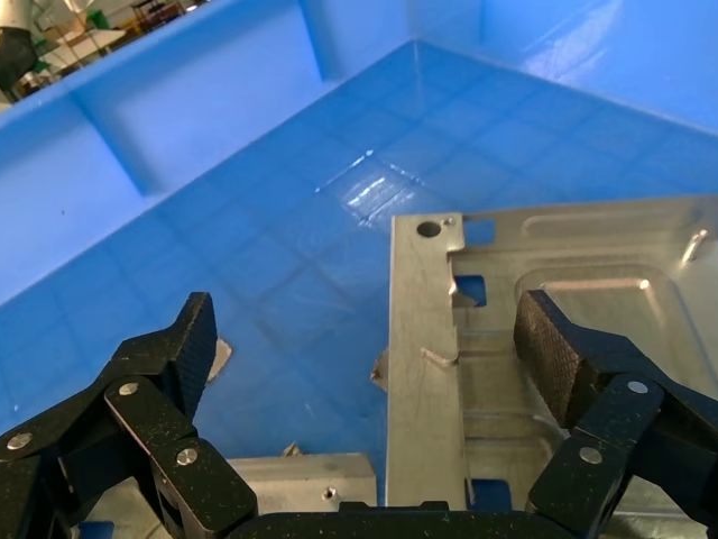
pixel (305, 40) camera depth ... 26 centimeters
measured depth of pixel (250, 276) ... 21 centimeters
farther target (pixel (63, 389), pixel (223, 80)) ... Pixel (223, 80)
pixel (311, 412) observed depth ... 17 centimeters
depth to pixel (143, 314) ... 21 centimeters
